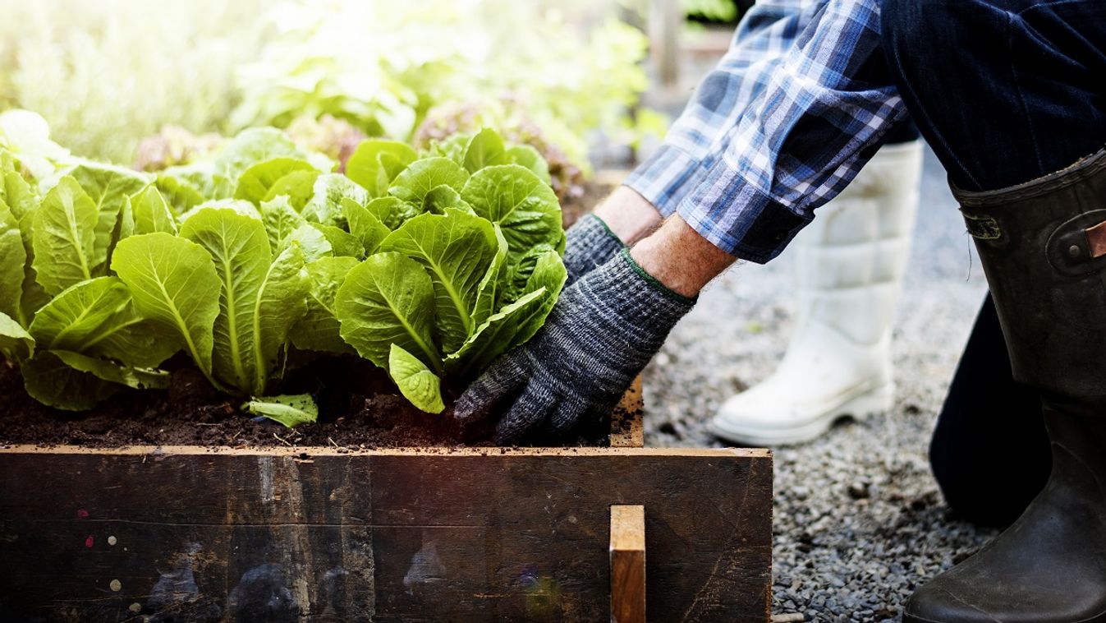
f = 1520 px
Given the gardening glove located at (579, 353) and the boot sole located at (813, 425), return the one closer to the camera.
The gardening glove
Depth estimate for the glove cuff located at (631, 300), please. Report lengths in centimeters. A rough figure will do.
136 centimeters
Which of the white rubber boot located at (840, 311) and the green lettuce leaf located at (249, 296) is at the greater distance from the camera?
The white rubber boot
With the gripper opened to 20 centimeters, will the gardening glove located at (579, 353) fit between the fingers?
Yep
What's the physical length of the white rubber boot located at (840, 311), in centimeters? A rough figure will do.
44 centimeters
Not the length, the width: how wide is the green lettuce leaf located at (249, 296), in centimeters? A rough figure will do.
8 centimeters
